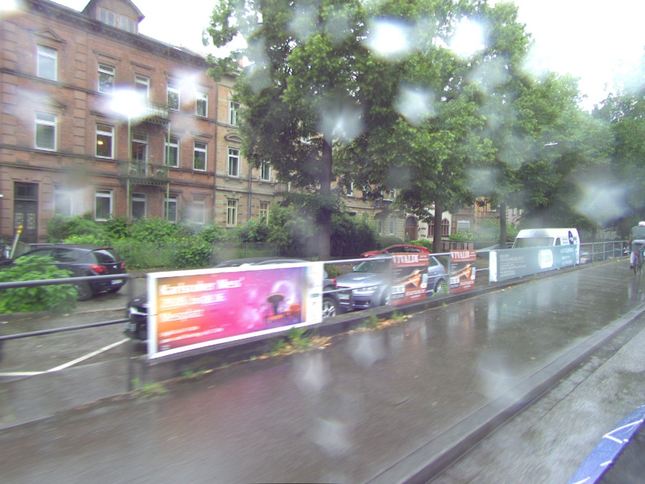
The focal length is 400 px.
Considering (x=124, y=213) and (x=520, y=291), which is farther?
(x=124, y=213)

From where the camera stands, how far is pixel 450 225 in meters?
54.6

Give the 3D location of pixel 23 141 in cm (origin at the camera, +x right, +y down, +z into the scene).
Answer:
(-1550, -499, 1971)

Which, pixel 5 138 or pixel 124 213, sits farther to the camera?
pixel 124 213

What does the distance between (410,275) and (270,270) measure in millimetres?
3047

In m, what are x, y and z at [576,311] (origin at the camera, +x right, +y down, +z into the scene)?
(4.30, 1.13, 7.14)

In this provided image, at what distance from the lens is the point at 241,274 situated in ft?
14.7

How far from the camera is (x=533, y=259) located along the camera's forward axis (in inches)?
447

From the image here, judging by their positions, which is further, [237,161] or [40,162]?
[237,161]

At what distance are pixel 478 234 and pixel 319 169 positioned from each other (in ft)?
128

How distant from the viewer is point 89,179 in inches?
872

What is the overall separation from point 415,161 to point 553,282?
521 centimetres

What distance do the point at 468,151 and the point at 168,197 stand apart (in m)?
19.4

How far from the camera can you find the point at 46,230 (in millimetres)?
20627

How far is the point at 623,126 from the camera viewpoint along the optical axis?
33371 millimetres

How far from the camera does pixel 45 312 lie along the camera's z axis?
9.03 m

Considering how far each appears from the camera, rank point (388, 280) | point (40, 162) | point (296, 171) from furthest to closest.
point (40, 162), point (296, 171), point (388, 280)

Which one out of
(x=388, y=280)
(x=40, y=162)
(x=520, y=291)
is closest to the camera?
(x=388, y=280)

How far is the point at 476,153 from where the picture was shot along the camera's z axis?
1587 cm

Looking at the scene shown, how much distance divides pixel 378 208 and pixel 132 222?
24792mm

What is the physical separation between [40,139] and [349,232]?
19.4 metres

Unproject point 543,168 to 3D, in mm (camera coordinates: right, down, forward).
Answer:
(15743, -5092, 29760)

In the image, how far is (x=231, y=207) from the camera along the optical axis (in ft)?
96.5
